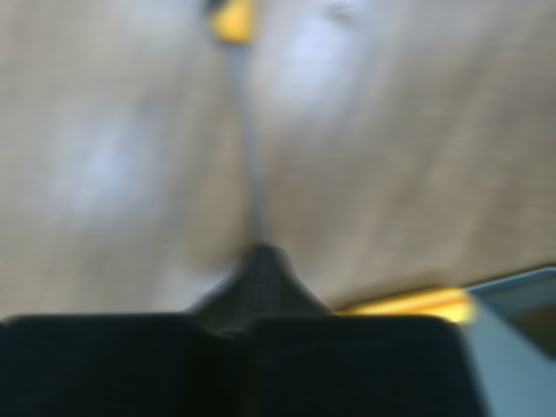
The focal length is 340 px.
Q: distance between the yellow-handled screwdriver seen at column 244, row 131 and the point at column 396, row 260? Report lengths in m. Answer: About 0.092 meters apart.
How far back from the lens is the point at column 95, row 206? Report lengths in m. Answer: Around 0.138 meters.
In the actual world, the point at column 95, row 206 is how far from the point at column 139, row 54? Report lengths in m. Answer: They're about 0.062 meters apart.
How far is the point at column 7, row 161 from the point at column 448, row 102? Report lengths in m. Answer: About 0.177 meters.
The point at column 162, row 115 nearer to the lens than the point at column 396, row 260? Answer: yes
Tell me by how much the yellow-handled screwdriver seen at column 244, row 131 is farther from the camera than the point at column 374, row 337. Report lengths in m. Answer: 0.103 meters farther.
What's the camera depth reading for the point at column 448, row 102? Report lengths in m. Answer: The depth is 0.141 meters.
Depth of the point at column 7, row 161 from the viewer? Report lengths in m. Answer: Its depth is about 0.129 meters.
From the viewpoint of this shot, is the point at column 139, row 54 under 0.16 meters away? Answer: yes
